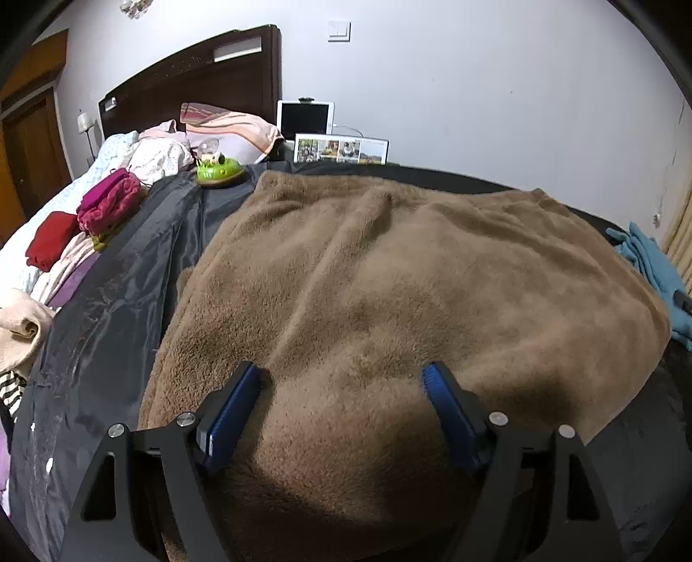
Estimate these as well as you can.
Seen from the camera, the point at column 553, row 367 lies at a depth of 0.103 metres.
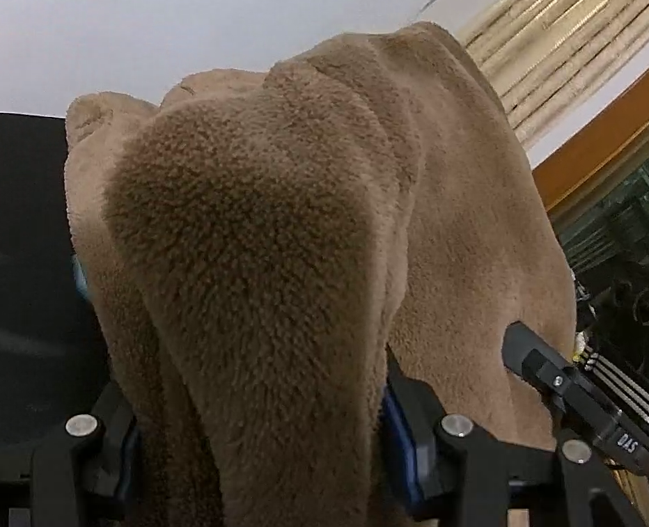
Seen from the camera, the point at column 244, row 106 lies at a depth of 0.079 metres.
